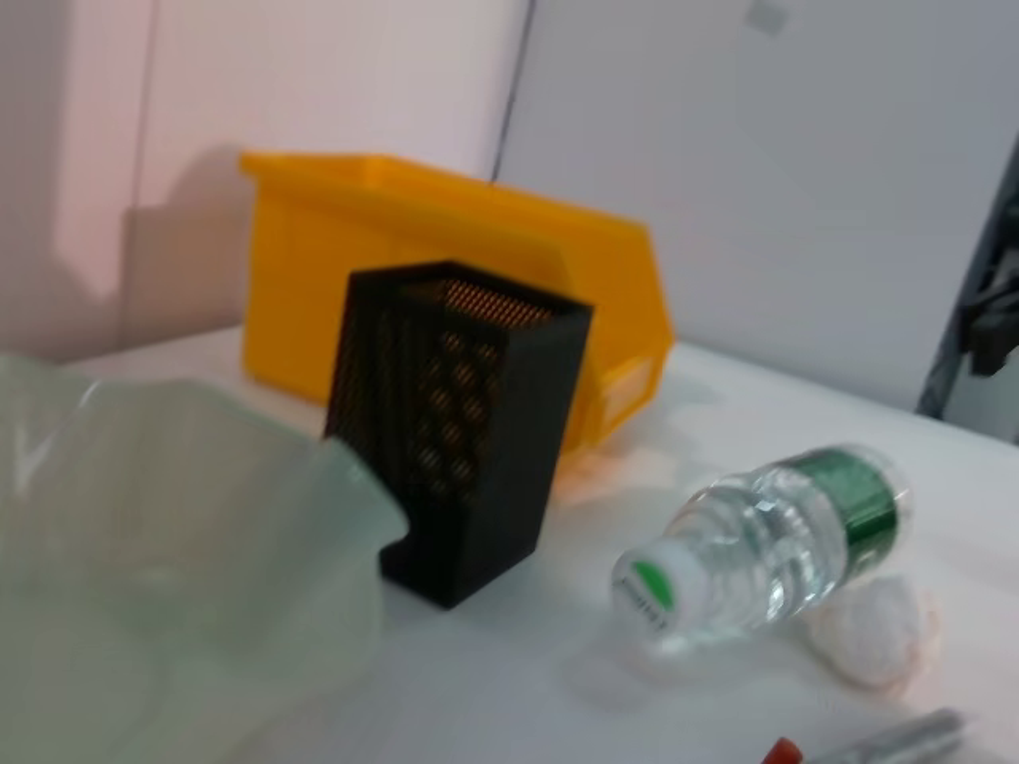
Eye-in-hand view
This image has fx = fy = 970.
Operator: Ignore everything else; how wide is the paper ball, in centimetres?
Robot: 4.3cm
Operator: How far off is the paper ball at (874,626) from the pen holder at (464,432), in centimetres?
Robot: 17.1cm
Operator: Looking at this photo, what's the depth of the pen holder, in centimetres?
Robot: 34.3cm
